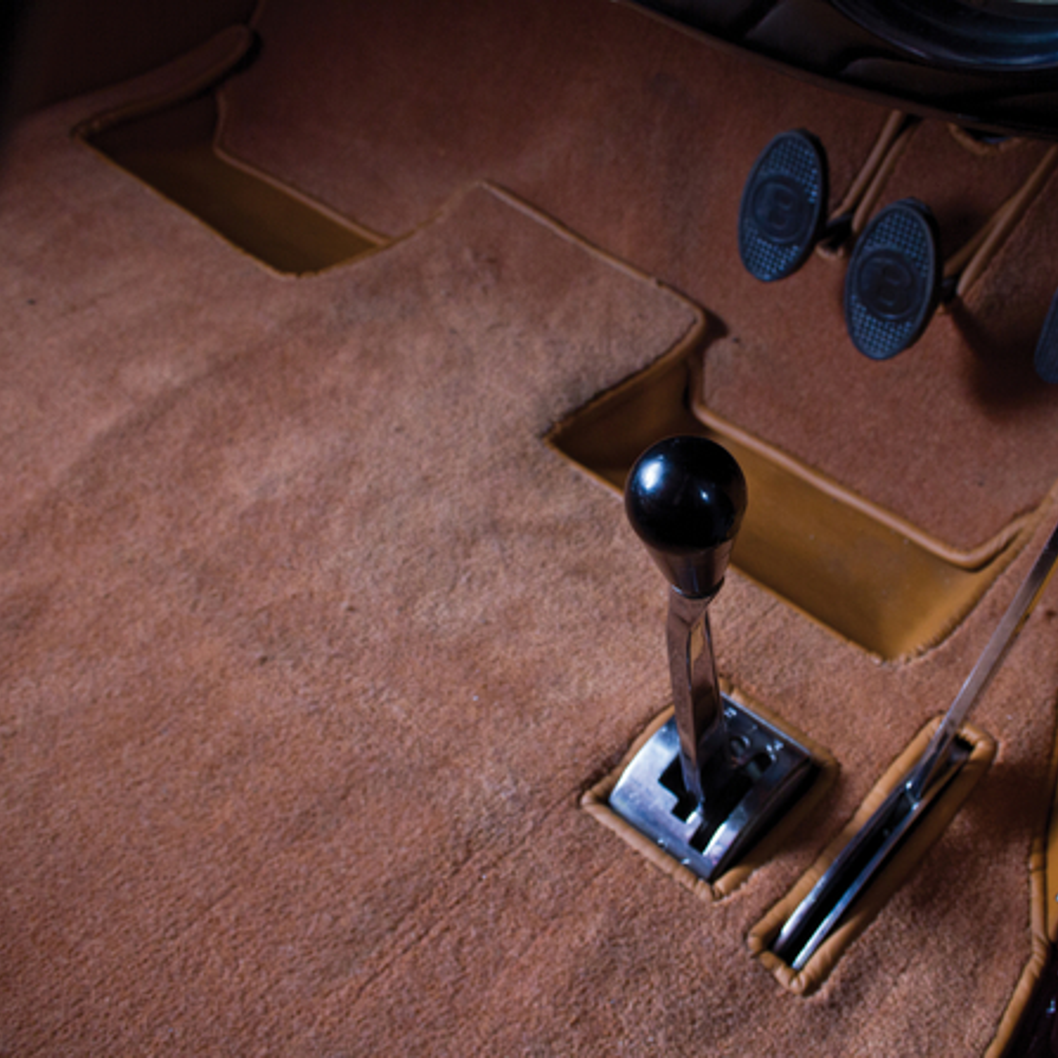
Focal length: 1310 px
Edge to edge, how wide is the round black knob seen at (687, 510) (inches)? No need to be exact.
2 inches

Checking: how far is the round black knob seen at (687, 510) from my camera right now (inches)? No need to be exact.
21 inches

